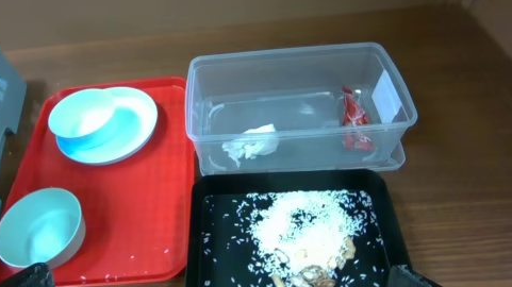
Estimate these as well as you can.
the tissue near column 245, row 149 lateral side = right
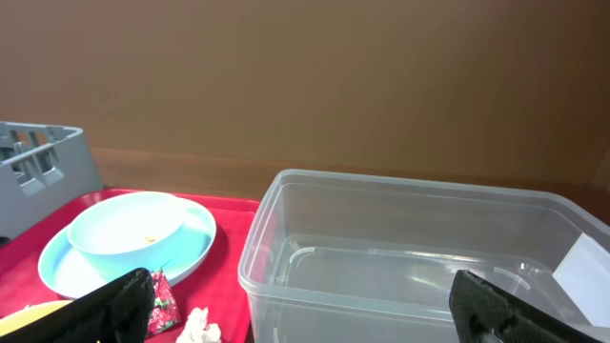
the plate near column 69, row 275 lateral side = left
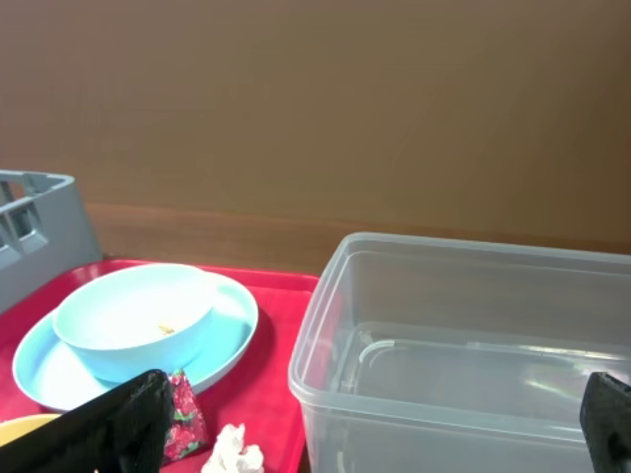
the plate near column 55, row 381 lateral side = left
